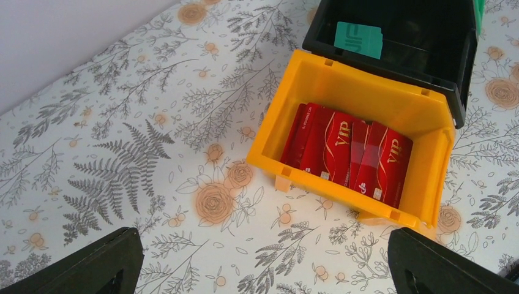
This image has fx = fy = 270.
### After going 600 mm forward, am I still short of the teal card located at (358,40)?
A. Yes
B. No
B. No

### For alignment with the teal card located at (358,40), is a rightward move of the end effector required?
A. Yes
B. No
A. Yes

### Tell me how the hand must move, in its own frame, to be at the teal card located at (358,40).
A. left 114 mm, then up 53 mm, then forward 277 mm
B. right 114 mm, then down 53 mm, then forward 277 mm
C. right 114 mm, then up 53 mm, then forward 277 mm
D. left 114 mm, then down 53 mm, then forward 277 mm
C. right 114 mm, then up 53 mm, then forward 277 mm

